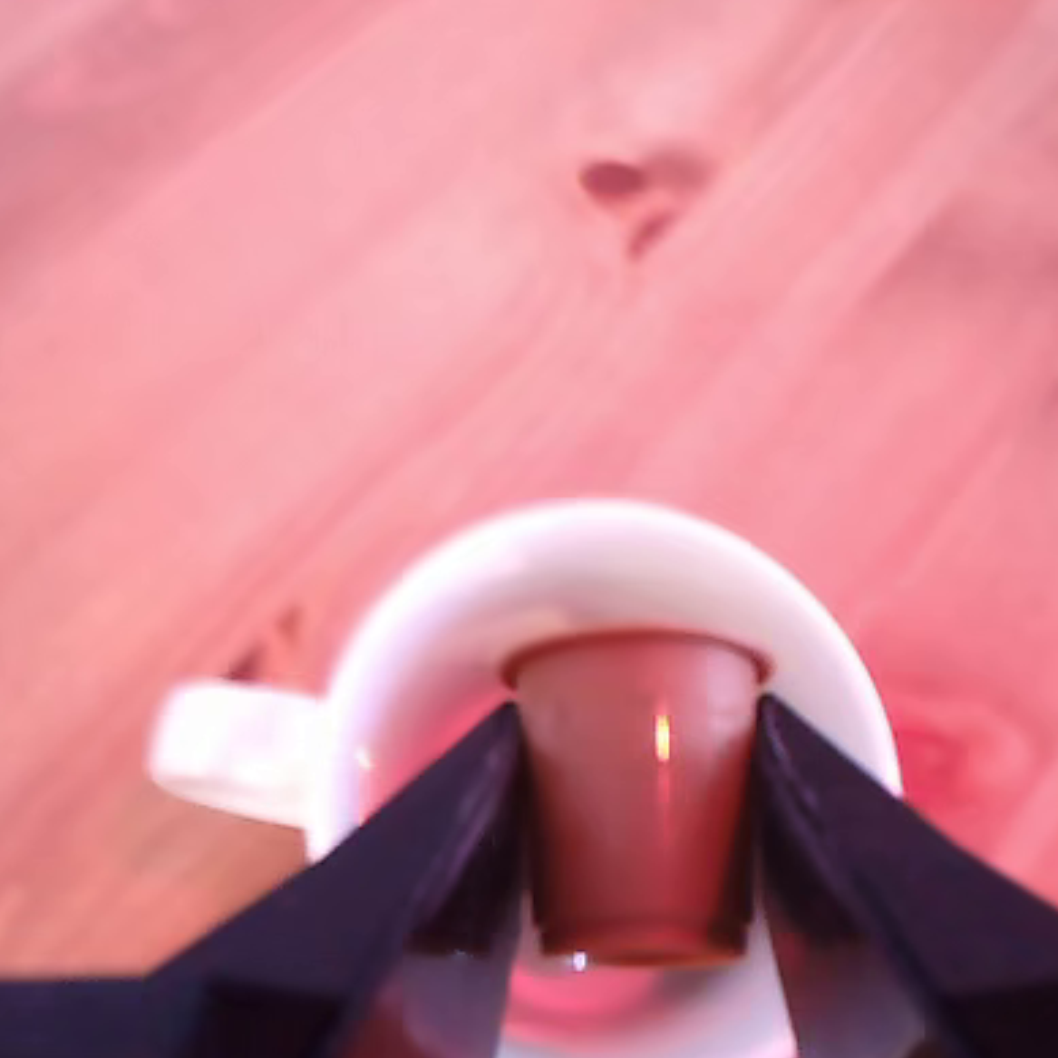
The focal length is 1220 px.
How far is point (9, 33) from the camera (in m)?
0.30
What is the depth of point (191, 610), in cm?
25.1
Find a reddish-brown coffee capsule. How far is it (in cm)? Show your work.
Pixel: (635, 795)
Edges: (639, 632), (639, 964)
Apparent size = 964 - 632 = 332 px
True size ≈ 2.9 cm
Depth = focal length · true size / apparent size = 1220 · 2.9 / 332 = 10.7 cm
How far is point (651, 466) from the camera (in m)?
0.27
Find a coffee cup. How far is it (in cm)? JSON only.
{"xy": [444, 621], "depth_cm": 18.1}
